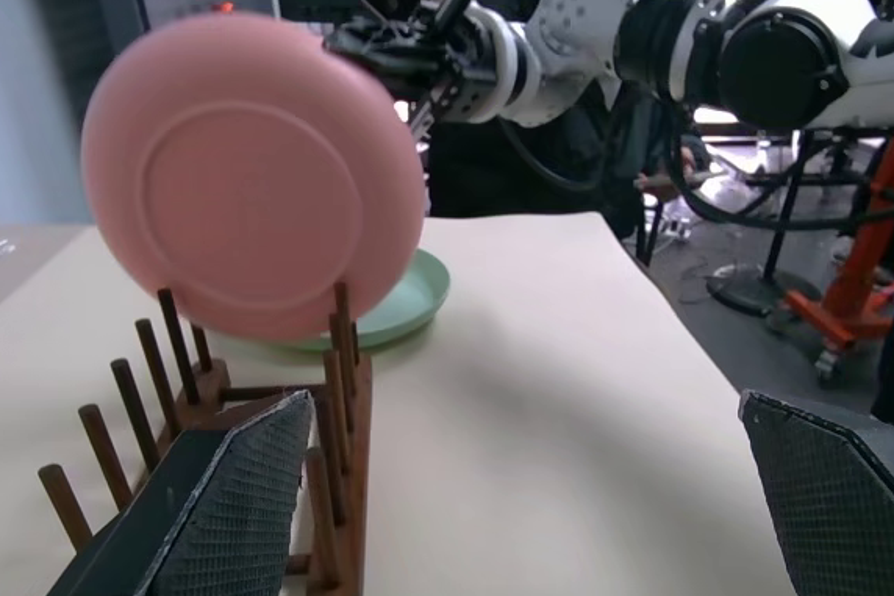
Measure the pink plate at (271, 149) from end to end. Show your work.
Real size ≈ 16.0 cm
Edge pixels: (170, 288), (339, 58)
Apparent size = √((339 - 170)² + (288 - 58)²) = 285 px
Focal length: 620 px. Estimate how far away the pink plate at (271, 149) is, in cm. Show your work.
Depth = focal length · real size / apparent size = 620 · 16.0 / 285 = 34.8 cm
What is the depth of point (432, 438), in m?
0.394
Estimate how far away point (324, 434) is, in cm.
27.9
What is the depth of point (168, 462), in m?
0.071
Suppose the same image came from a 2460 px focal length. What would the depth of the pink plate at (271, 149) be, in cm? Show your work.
Depth = focal length · real size / apparent size = 2460 · 16.0 / 285 = 138.1 cm
